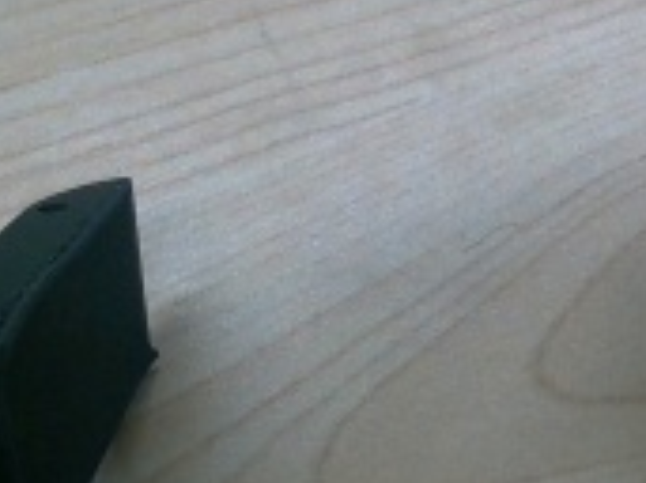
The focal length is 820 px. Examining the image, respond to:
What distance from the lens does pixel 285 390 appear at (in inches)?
4.01

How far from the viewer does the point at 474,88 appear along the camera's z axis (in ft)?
0.392

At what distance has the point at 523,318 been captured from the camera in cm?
10.4

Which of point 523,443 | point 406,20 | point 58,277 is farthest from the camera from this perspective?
point 406,20

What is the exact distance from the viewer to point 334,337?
4.11 inches

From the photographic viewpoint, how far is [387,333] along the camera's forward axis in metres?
0.104

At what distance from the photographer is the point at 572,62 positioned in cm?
12.1

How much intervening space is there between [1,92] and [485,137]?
71mm

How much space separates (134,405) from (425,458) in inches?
1.41

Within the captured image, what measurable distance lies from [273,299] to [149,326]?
1.6 cm

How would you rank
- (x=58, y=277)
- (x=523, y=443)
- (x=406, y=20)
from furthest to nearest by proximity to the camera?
(x=406, y=20) → (x=523, y=443) → (x=58, y=277)

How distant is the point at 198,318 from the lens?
0.106 meters

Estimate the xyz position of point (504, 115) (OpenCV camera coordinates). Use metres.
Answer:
(0.026, -0.018, 0.117)

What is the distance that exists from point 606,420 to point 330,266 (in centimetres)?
4.0

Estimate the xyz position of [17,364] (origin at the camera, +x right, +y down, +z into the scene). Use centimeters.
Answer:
(-2.4, 1.0, 6.6)

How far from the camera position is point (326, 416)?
0.328ft

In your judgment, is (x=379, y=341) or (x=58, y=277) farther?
(x=379, y=341)

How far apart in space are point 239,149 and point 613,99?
55 millimetres

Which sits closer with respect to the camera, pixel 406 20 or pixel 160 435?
pixel 160 435

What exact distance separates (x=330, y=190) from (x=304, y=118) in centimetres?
1.3

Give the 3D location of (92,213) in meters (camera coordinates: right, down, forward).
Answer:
(-0.022, -0.003, 0.082)

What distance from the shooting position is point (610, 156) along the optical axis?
0.113 metres

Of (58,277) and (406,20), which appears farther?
(406,20)
